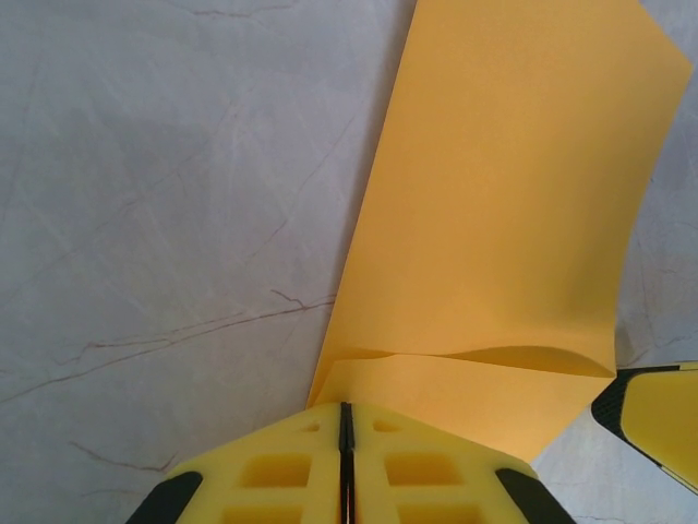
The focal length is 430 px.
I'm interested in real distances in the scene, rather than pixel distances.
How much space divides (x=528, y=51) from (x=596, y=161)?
0.126 ft

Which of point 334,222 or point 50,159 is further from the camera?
point 334,222

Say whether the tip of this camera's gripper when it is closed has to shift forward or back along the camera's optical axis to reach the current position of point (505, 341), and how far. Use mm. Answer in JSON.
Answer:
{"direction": "forward", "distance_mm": 21}

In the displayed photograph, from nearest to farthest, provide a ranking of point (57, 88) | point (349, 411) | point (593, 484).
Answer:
1. point (57, 88)
2. point (349, 411)
3. point (593, 484)

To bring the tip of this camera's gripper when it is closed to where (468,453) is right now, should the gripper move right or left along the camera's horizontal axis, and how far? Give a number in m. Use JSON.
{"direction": "right", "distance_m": 0.019}

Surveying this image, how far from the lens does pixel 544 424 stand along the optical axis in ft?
0.41

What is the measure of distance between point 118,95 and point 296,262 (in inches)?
1.59

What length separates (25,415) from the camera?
0.07m

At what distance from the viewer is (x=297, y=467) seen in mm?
70

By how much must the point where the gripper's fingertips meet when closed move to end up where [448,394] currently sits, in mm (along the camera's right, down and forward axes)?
(26, -2, 14)

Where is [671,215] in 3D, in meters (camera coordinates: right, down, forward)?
(0.109, -0.016, 0.140)

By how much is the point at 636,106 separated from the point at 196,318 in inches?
5.17

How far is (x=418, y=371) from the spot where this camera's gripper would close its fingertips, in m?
0.02

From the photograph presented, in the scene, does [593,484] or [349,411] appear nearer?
[349,411]

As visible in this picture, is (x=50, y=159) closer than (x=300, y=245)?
Yes

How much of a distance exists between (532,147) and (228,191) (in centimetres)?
7.6

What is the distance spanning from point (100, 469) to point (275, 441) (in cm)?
3.1

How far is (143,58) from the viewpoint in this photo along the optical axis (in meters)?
0.07

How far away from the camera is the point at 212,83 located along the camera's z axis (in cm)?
7.1

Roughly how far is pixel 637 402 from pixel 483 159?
0.07 metres

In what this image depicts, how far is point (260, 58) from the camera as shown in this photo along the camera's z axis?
0.07 metres

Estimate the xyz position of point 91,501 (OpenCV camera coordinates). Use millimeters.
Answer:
(-44, 41, 74)

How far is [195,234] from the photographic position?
0.07 m

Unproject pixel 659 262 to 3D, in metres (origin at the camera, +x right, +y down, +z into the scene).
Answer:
(0.106, 0.000, 0.141)

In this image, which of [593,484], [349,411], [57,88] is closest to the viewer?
[57,88]

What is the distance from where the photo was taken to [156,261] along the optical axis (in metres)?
0.07

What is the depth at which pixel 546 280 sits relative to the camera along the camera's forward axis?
117 millimetres
